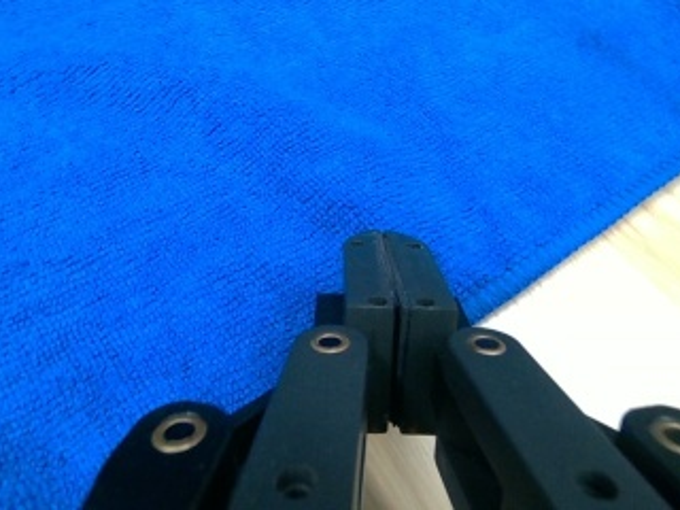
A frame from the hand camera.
In the actual world, the spot at pixel <534, 81> is how far from the spot at pixel <92, 251>? Give it in cm. A rough figure will do. -> 17 cm
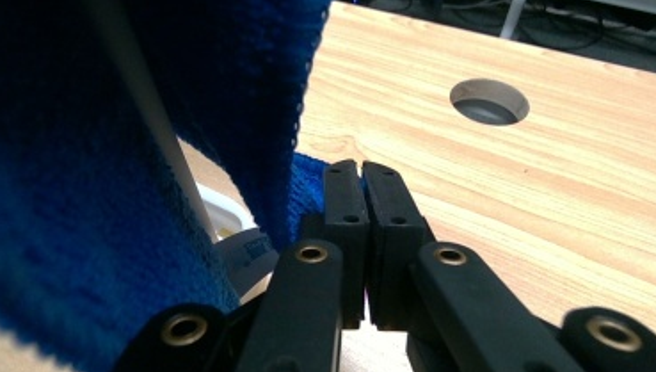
In the actual world, the spot at pixel <623, 148> is how far from the spot at pixel <431, 88>? Give it in cm. A rough figure will do. -> 12 cm
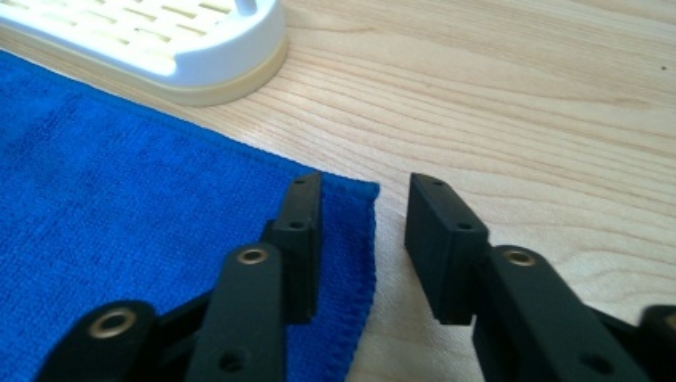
In the actual world, the spot at pixel <487, 159> is how far from the spot at pixel <571, 93>? Give it in cm. A rough figure will do. -> 5 cm
